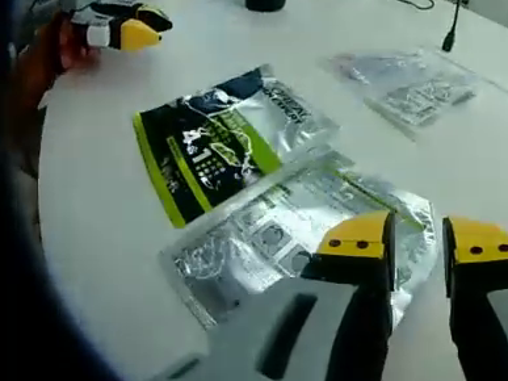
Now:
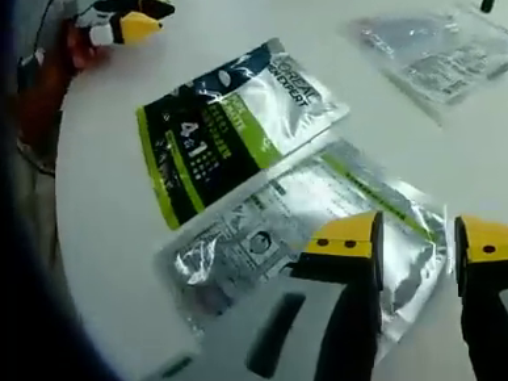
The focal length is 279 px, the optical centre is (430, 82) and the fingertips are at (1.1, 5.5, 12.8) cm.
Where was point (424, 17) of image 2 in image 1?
[393, 55]
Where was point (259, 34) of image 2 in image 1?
[248, 60]
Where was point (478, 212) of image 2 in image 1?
[464, 214]
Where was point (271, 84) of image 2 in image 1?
[266, 104]
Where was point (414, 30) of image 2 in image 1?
[386, 65]
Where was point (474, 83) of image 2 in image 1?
[441, 109]
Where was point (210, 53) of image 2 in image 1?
[202, 72]
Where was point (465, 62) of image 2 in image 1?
[432, 92]
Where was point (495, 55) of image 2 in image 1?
[457, 87]
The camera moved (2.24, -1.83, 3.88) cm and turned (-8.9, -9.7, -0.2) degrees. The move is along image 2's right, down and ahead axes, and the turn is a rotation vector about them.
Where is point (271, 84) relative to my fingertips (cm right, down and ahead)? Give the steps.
In image 1: (266, 104)
Lens distortion: noticeable, but triangulation still works here
With the camera's turn undone = (266, 104) rotated by (8.9, 9.7, 0.2) degrees = (324, 60)
Disparity in x = 324 − 271 = 53 px
Pixels from centre = 324 − 430 = -106 px
Depth = (focal length × move right − pixels from centre × move ahead) / disparity = (279 × 2.24 − (-106) × 3.88) / 53 = (624.96 − (-411.28)) / 53 = 1036.24 / 53 = 19.6 cm
Right of the camera ≈ -12.7 cm
Down from the camera ≈ 0.2 cm
From the fingertips = (right, down, depth) − fingertips = (-12.7, 0.2, 19.6) − (1.1, 5.5, 12.8) = (-13.8, -5.3, 6.8) cm
Between the fingers? no
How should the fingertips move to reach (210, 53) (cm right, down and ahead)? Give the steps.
In image 1: (202, 72)
Lens distortion: noticeable, but triangulation still works here
With the camera's turn undone = (202, 72) rotated by (8.9, 9.7, 0.2) degrees = (269, 31)
Disparity in x = 269 − 210 = 59 px
Pixels from centre = 269 − 430 = -161 px
Depth = (focal length × move right − pixels from centre × move ahead) / disparity = (279 × 2.24 − (-161) × 3.88) / 59 = (624.96 − (-624.68)) / 59 = 1249.64 / 59 = 21.2 cm
Right of the camera ≈ -21.9 cm
Down from the camera ≈ -2.9 cm
From the fingertips = (right, down, depth) − fingertips = (-21.9, -2.9, 21.2) − (1.1, 5.5, 12.8) = (-23.0, -8.4, 8.4) cm
Between the fingers? no
